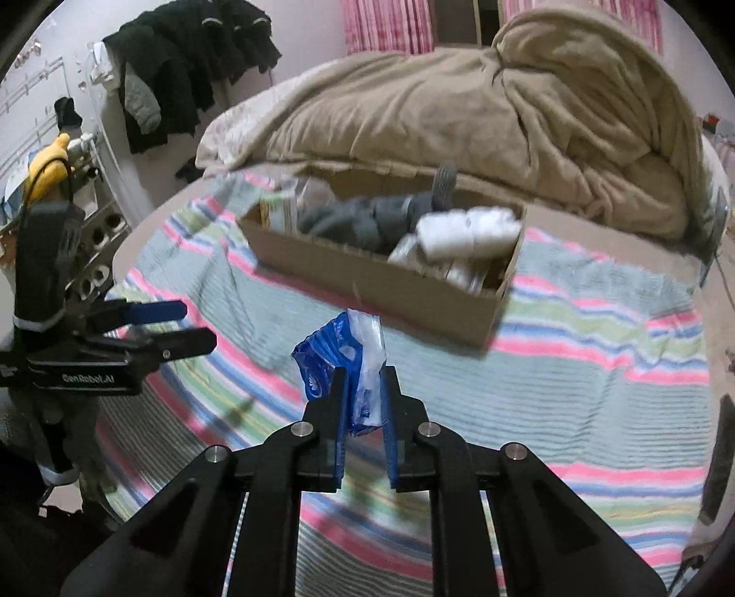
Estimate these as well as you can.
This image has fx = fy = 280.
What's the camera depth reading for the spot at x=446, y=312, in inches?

7.4 inches.

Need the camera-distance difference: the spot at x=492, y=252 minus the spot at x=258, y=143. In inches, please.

-15.2 inches.

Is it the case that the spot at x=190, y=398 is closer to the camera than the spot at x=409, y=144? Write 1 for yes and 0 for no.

1

